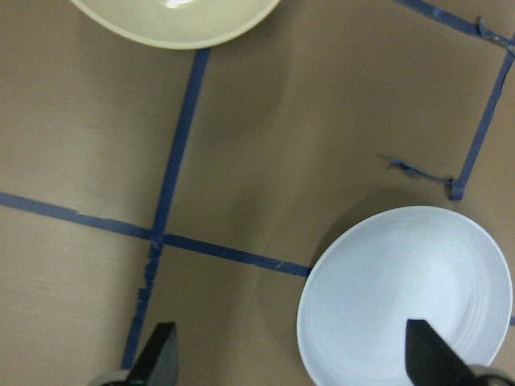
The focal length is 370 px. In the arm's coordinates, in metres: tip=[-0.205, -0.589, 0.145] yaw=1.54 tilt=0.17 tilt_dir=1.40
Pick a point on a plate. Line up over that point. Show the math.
Plate: at (412, 261)
Spot straight below the gripper: (245, 238)
Error right in the image ≈ 0.153 m
Error up in the image ≈ -0.030 m
Image right, in the arm's axes = (cos(yaw), sin(yaw)) = (cos(1.54), sin(1.54)) = (0.031, 1.000)
Image up, in the arm's axes = (-sin(yaw), cos(yaw)) = (-1.000, 0.031)
Move = error right × image right + error up × image up = 0.153 × (0.031, 1.000) + (-0.030) × (-1.000, 0.031) = (0.035, 0.152) m
Target = tip + move = (-0.205, -0.589) + (0.035, 0.152) = (-0.170, -0.437) m
Distance to move = √(0.035² + 0.152²) = 0.156 m
Lined up before the move (within 0.02 m)? 0.156 ≥ 0.02, so no
